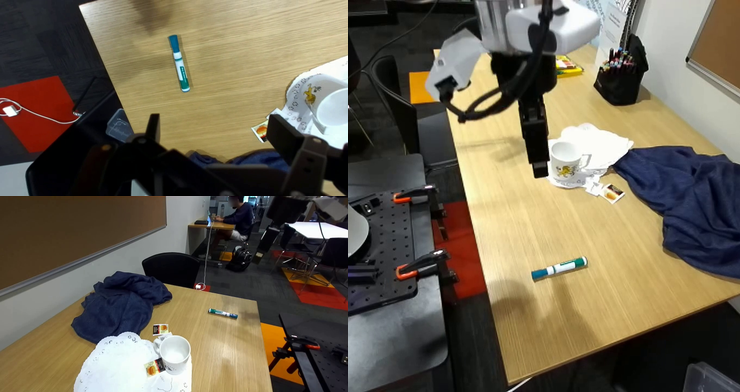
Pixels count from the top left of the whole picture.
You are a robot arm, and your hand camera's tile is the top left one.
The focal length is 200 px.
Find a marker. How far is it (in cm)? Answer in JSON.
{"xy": [179, 64], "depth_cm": 44.9}
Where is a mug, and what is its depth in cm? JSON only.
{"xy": [324, 98], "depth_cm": 40.0}
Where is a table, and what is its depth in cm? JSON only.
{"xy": [231, 78], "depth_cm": 47.9}
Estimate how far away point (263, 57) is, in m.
0.449
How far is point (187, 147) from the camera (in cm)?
59.9
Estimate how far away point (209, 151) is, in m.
0.604
